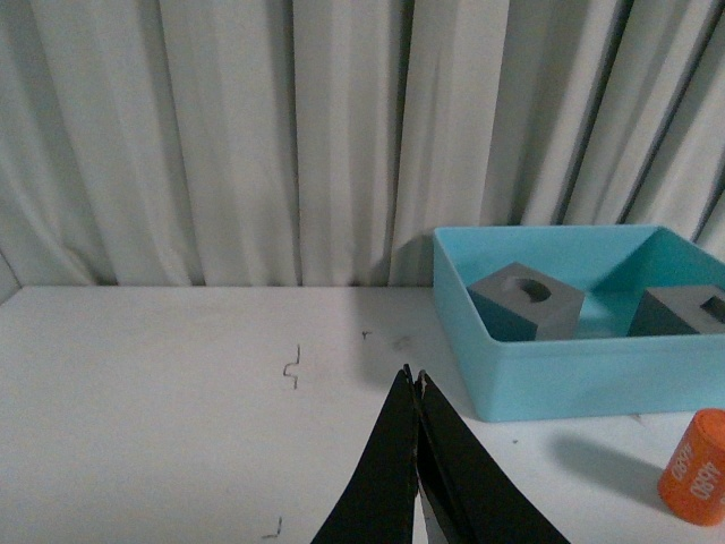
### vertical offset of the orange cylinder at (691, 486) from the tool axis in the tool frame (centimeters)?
Move 23.4 cm down.

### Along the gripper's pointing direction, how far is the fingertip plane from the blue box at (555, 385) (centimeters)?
About 22.4 cm.

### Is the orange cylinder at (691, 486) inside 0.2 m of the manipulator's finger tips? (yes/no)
no

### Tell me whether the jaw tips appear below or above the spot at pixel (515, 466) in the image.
In the image, the jaw tips are above the spot at pixel (515, 466).

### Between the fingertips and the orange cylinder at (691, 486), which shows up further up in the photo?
The fingertips are further up in the photo.

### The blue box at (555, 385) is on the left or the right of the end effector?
That's right.

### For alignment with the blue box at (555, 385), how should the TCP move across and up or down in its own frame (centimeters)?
Move the gripper 16.5 cm right and 21.6 cm down.

